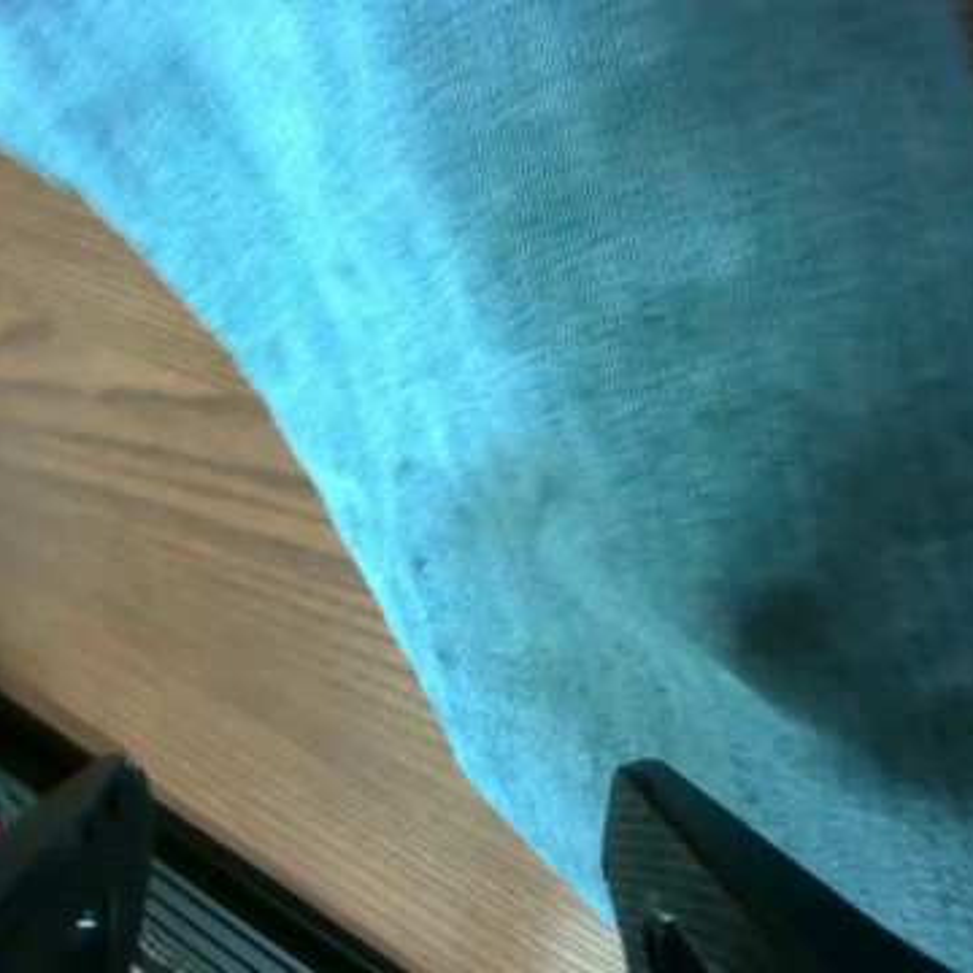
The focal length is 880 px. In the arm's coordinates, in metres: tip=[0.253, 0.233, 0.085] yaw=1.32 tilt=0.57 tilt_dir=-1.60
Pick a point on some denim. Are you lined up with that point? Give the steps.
Denim: at (585, 244)
Where the gripper would land: (611, 497)
Offset right in the picture ≈ -0.010 m
Offset up in the picture ≈ 0.041 m
Picture right, in the arm's axes = (cos(yaw), sin(yaw)) = (cos(1.32), sin(1.32)) = (0.248, 0.969)
Picture up, in the arm's axes = (-sin(yaw), cos(yaw)) = (-0.969, 0.248)
Move = offset right × picture right + offset up × picture up = -0.010 × (0.248, 0.969) + 0.041 × (-0.969, 0.248) = (-0.042, 0.000) m
Target = tip + move = (0.253, 0.233) + (-0.042, 0.000) = (0.211, 0.233) m
Length of the move = √((-0.042)² + 0.000²) = 0.042 m
Lined up (within 0.02 m)? 0.042 ≥ 0.02, so no
